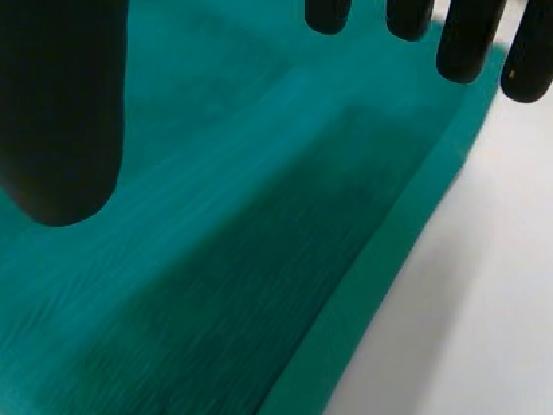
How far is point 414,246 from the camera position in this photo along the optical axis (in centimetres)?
31.9

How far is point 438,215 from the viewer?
338 mm

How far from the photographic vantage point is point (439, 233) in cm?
33.0

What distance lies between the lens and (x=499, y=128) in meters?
0.40
